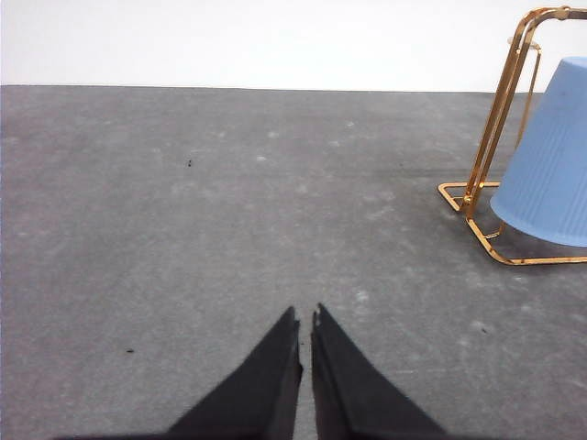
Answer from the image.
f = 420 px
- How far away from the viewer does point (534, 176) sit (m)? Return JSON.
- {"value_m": 0.285}
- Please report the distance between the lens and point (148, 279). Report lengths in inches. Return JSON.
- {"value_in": 11.8}
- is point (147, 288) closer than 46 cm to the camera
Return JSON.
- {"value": true}
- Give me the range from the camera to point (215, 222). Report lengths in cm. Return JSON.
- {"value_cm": 36.2}
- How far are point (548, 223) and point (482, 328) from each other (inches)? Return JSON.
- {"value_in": 3.3}
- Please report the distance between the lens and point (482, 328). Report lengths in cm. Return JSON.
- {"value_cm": 27.4}
